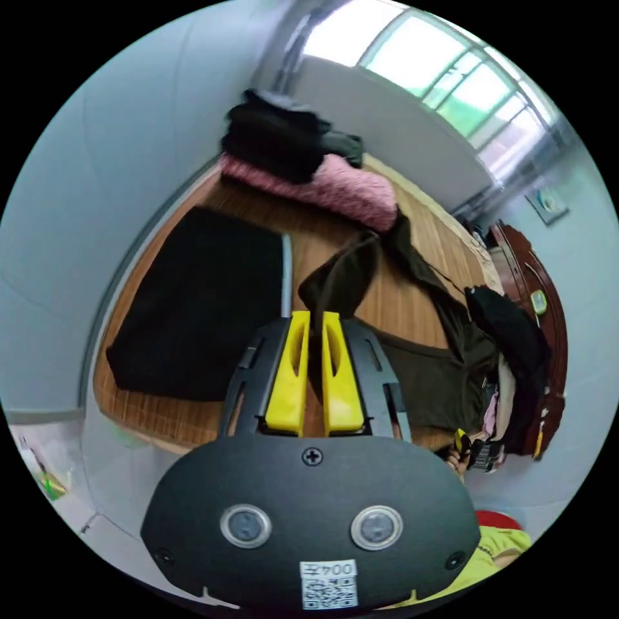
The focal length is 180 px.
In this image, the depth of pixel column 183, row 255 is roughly 25.4 centimeters.
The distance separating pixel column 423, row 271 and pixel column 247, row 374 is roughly 73.6 centimeters.
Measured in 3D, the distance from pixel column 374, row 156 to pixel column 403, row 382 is 201.2 centimeters.
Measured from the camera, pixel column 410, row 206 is 84.3 centimeters away.
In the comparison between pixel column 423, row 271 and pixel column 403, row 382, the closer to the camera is pixel column 403, row 382.
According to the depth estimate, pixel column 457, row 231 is 109.5 centimeters from the camera.
